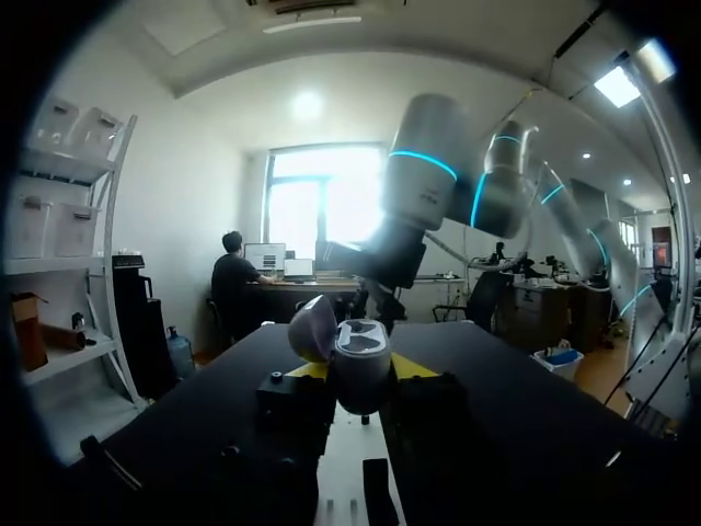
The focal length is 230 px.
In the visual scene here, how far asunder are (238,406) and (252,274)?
188.2cm

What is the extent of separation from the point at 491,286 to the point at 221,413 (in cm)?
157.3

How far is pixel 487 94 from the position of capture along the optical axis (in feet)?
5.266

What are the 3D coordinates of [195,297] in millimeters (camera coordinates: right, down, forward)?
(-1703, 303, 1917)

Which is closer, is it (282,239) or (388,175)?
(388,175)

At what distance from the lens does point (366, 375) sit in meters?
0.091

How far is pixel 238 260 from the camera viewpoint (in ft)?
6.114

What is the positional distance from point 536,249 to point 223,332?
12.188 feet

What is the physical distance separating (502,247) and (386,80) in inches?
75.56

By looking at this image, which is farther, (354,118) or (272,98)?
(354,118)

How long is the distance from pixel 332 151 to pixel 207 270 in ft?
7.254

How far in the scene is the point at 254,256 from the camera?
248.9 cm

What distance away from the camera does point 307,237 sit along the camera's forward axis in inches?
115.93

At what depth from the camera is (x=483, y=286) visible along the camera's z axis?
1490 mm

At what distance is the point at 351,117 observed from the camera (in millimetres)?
2266

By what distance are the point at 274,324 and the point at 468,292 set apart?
208.6 centimetres

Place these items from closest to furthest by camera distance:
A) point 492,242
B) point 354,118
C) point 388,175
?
1. point 388,175
2. point 354,118
3. point 492,242

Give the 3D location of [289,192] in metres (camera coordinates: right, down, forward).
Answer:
(-0.978, -1.040, 2.943)

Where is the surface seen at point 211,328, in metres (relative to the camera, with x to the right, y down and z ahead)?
(-1.678, 0.676, 2.142)

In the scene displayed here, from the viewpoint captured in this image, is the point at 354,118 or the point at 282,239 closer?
the point at 354,118

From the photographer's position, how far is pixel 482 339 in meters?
0.520

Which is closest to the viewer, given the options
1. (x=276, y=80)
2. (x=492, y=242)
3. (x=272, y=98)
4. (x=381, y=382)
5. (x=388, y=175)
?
(x=381, y=382)

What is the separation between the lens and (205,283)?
209.8 centimetres
